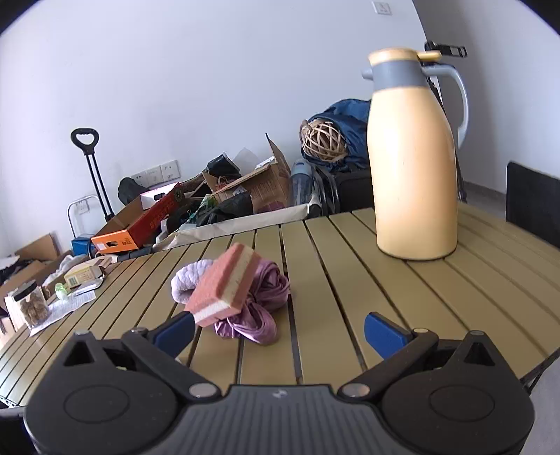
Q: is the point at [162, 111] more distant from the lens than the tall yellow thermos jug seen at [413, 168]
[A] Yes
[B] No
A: [A]
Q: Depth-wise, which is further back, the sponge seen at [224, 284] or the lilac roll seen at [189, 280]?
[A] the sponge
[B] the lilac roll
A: [B]
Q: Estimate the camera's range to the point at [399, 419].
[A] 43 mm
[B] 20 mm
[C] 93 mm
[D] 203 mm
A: [A]
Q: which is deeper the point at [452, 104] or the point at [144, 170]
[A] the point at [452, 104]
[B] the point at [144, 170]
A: [A]
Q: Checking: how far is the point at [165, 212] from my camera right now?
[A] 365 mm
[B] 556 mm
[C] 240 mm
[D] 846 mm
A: [D]
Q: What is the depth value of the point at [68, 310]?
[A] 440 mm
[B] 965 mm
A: [A]
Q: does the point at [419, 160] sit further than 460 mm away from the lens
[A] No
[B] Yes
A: [A]
